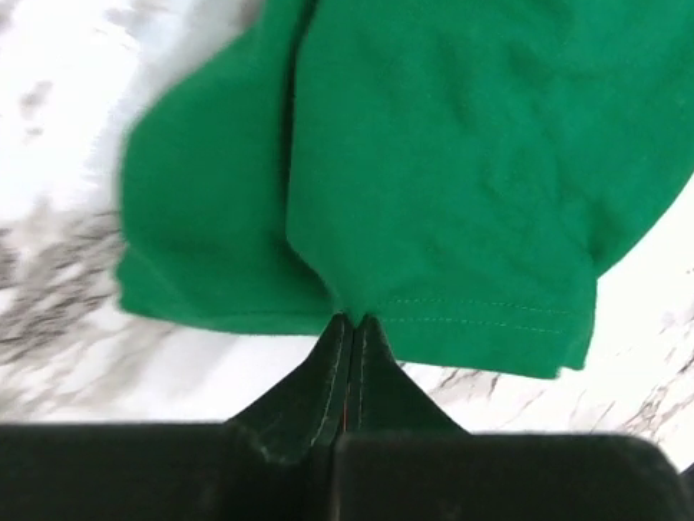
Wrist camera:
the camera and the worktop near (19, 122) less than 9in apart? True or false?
true
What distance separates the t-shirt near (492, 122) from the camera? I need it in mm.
approx. 164mm
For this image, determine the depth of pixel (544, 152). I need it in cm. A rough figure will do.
approx. 17cm
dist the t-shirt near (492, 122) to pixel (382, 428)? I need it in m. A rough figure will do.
approx. 0.11m
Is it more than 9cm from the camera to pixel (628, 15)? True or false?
true
